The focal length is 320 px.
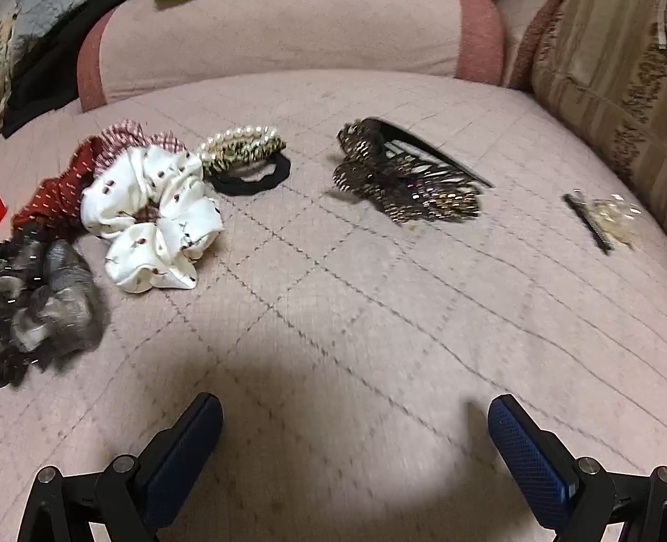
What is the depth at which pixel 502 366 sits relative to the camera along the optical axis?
120mm

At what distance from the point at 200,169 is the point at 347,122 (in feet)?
0.48

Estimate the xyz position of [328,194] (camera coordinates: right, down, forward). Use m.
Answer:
(-0.004, -0.048, 0.198)

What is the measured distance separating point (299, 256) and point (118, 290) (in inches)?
4.13

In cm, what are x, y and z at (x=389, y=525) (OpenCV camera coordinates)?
(1.8, 8.5, 8.2)

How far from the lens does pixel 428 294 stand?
14.7cm

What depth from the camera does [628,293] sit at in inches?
5.75

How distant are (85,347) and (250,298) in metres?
0.09

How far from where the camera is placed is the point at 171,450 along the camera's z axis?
0.228 feet

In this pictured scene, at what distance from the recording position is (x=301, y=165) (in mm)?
219

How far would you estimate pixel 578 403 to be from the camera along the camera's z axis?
10.3 centimetres

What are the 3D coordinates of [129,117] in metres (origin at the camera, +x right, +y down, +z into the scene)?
(-0.260, -0.201, 0.314)

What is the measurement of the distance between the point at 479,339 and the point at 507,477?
62 millimetres

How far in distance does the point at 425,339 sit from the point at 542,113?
45.2 centimetres

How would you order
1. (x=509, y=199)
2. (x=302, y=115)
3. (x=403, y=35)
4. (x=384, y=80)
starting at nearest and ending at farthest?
(x=509, y=199) < (x=302, y=115) < (x=384, y=80) < (x=403, y=35)

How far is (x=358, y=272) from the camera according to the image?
0.514 ft

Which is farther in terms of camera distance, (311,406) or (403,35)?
(403,35)

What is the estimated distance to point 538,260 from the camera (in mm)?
163

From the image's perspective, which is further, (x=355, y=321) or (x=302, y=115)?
(x=302, y=115)

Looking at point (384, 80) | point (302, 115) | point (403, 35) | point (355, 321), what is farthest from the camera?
point (403, 35)

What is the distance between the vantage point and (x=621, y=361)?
0.11 m

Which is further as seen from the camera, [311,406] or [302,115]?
[302,115]

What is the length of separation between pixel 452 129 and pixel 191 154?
22.6cm
